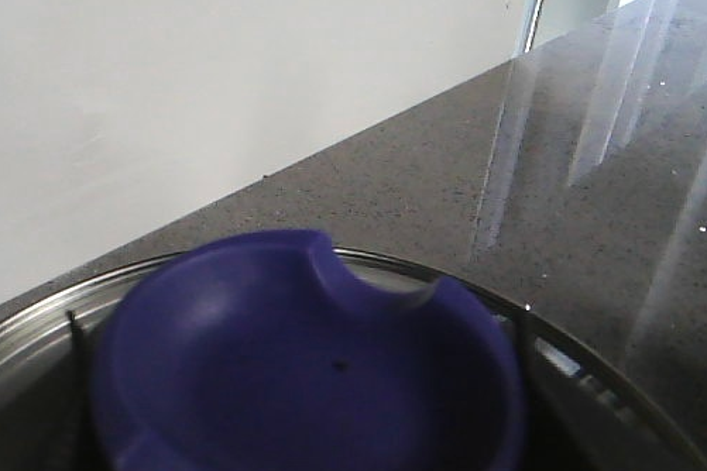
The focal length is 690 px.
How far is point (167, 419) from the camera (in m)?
0.09
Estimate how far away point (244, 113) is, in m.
0.46
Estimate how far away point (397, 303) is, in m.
0.11
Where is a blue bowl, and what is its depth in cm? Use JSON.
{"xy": [278, 395], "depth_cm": 10.2}
